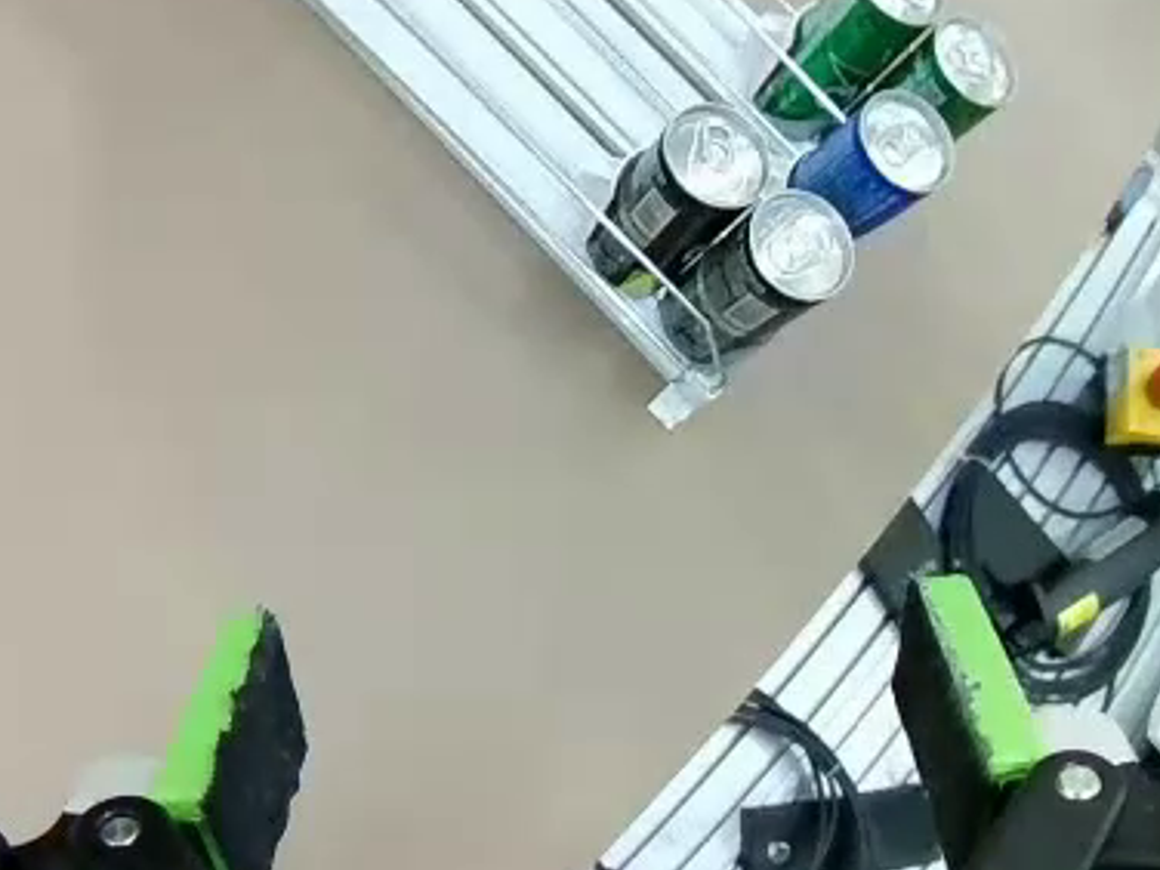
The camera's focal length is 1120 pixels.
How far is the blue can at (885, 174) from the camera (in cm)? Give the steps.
Physical size ≈ 4.8 cm
Edges: (844, 124), (911, 204)
Size in pixels = sqrt((911 - 844)^2 + (204 - 124)^2) = 104 px
Depth = focal length * physical size / size in pixels = 1120 * 4.8 / 104 = 51.7 cm
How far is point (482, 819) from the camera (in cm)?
49.1
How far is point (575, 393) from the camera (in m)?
0.567
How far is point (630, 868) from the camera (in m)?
0.639
